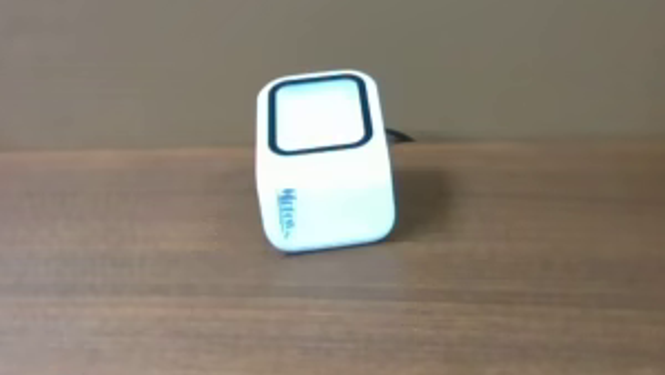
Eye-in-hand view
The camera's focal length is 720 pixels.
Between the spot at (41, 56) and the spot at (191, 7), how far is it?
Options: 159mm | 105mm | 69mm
159mm
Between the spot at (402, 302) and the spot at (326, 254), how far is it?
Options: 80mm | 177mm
80mm
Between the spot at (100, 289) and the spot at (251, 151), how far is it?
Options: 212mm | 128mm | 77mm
212mm
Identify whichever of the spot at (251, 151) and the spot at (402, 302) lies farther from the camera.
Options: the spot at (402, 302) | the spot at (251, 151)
the spot at (251, 151)
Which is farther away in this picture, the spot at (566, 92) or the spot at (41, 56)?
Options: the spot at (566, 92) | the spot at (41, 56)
the spot at (41, 56)
